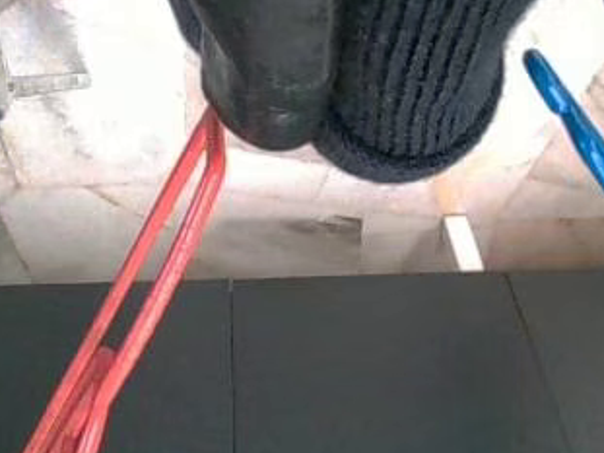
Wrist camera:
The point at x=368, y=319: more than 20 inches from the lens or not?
yes
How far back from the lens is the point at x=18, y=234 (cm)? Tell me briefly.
The point at x=18, y=234 appears at a camera distance of 116.4 centimeters.
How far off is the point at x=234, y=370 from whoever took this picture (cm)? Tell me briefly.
The point at x=234, y=370 lies at roughly 86.1 centimeters from the camera.
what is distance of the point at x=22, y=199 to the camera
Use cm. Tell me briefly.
The camera sees the point at x=22, y=199 at a depth of 112.1 centimeters.
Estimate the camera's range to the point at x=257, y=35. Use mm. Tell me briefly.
The point at x=257, y=35 is at a depth of 74 millimeters.
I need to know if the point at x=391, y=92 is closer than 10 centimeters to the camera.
yes
